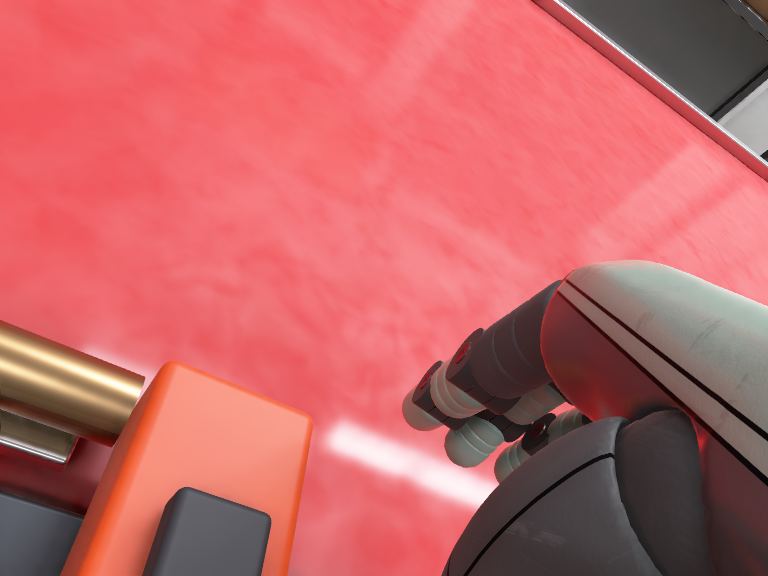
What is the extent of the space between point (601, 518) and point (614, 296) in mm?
50

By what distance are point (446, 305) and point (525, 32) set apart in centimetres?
70.0

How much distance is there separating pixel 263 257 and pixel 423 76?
14.72 inches

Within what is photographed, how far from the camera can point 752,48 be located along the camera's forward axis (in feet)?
7.934

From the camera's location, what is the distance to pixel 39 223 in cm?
30.8

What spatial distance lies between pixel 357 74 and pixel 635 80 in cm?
84.0

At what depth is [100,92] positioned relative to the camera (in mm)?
384

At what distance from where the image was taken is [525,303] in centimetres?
17.6

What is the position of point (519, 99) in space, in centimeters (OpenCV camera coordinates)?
(17.1, -23.7, 79.5)

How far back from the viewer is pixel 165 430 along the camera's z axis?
0.661ft

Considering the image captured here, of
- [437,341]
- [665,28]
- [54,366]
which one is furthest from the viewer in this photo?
[665,28]

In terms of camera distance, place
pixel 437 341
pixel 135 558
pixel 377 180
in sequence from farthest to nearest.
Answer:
pixel 377 180 → pixel 437 341 → pixel 135 558

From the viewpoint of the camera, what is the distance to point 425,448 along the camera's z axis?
1.189 feet

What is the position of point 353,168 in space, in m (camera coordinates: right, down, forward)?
(-0.024, -0.093, 0.491)

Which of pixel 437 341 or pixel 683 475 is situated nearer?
pixel 683 475

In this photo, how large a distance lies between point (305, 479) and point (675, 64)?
8.729 feet

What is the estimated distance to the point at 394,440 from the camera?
1.158 feet

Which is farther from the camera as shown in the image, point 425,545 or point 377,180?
point 377,180

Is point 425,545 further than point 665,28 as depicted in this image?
No

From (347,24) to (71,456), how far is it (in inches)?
20.41

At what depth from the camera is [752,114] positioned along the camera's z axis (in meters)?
2.910

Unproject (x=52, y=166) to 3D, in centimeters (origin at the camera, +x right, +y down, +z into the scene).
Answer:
(-17.4, -6.4, 33.2)

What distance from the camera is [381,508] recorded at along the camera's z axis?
322 mm
